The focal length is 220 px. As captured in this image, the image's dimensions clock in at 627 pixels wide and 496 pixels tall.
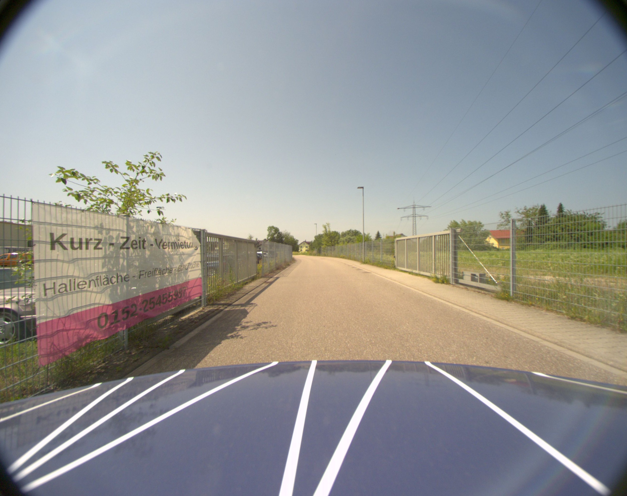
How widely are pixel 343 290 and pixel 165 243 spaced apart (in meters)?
6.09

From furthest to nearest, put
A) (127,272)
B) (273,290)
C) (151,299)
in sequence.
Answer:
(273,290)
(151,299)
(127,272)

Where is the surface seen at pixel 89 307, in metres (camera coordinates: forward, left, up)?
(2.86, 2.92, -0.74)

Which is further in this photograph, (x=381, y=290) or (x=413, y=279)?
(x=413, y=279)

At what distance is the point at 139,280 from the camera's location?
12.0 ft

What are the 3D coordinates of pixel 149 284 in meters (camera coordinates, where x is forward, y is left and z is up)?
(3.92, 2.94, -0.60)

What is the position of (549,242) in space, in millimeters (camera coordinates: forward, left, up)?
(39078, -41720, 1435)

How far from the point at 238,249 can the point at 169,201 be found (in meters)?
5.46

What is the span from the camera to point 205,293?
21.0ft

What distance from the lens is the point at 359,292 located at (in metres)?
8.10

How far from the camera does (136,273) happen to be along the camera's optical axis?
3.62 meters

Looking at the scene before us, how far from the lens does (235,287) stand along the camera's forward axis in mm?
8437

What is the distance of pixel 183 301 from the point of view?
16.3ft

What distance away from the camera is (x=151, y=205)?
4.25m

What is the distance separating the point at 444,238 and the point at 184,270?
9.30 metres

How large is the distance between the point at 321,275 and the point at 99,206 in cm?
1087

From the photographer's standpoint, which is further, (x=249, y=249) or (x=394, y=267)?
(x=394, y=267)

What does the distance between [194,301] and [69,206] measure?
113 inches

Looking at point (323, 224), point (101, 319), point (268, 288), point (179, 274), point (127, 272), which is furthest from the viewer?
point (323, 224)

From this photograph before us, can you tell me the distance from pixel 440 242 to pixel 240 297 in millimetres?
8362

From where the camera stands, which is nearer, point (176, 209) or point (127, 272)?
point (127, 272)

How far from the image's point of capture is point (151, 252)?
3965 millimetres

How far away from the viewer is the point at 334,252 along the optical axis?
41549 millimetres
